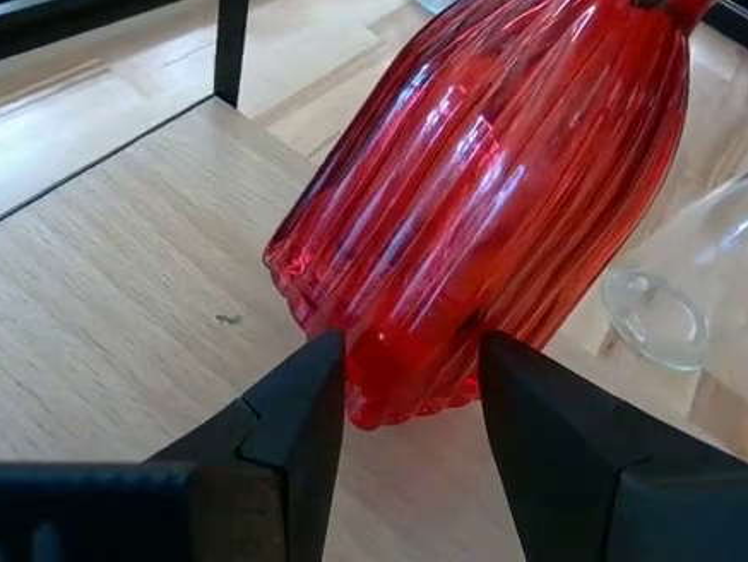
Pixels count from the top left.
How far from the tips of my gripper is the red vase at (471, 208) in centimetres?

3.2 centimeters.

